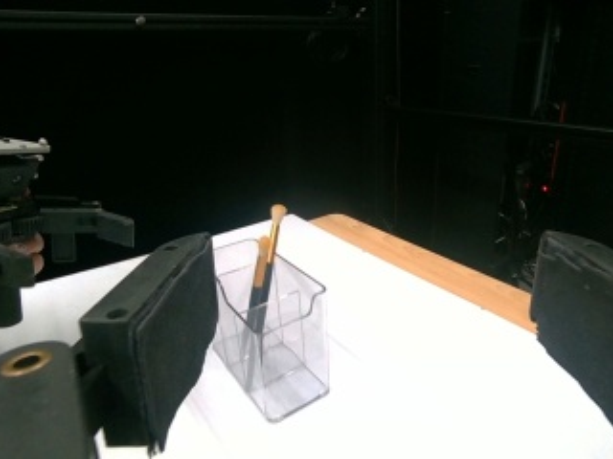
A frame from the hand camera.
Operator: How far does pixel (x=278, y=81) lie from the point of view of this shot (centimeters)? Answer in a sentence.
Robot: Along the camera's viewing axis, pixel (x=278, y=81) is 139.5cm out.
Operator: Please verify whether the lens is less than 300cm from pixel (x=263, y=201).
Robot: yes
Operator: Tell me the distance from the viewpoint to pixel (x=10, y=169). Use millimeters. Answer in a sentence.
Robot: Pixel (x=10, y=169) appears at a camera distance of 352mm.
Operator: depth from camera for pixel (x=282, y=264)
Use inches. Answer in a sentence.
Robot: The camera sees pixel (x=282, y=264) at a depth of 14.6in.
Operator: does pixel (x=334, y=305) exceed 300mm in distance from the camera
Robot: yes
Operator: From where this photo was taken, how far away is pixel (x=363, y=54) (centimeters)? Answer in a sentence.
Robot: Measured from the camera, pixel (x=363, y=54) is 148.2cm away.
